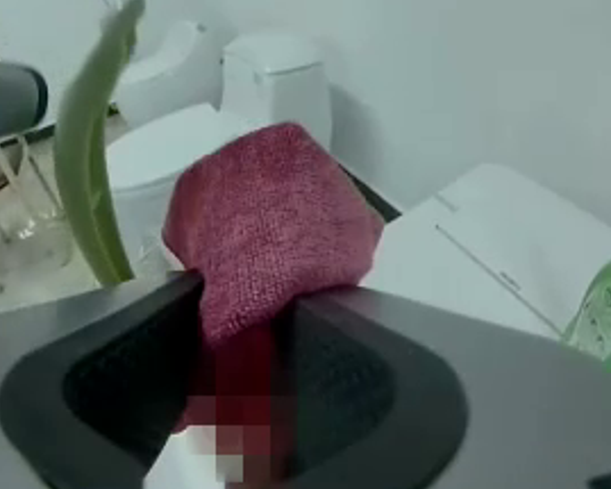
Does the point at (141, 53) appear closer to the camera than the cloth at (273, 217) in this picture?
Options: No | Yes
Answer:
No
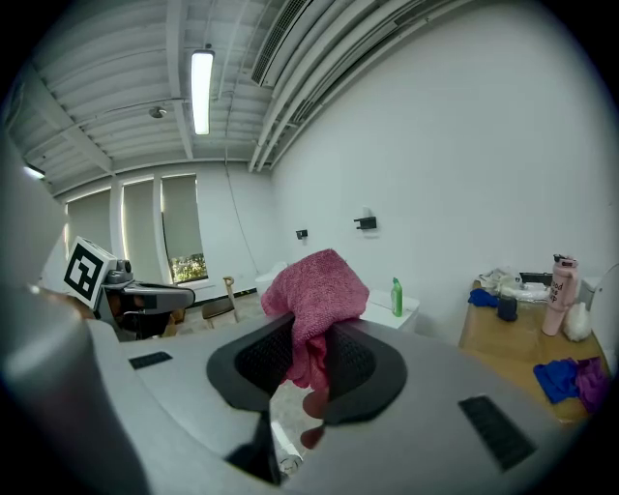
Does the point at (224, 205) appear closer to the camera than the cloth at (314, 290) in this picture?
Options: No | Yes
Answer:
No
